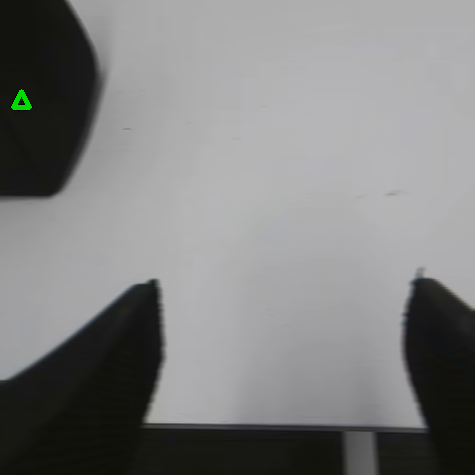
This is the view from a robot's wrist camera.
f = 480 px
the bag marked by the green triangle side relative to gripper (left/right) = left
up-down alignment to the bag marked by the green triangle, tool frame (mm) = up by 9
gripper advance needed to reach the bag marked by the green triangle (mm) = 248
